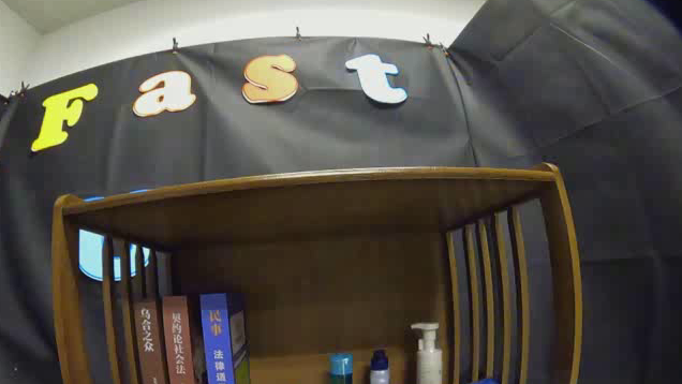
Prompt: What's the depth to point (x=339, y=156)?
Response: 98.5 cm

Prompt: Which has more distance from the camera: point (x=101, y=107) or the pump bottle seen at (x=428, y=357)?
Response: point (x=101, y=107)

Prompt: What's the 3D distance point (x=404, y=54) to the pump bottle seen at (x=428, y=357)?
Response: 109.2 cm

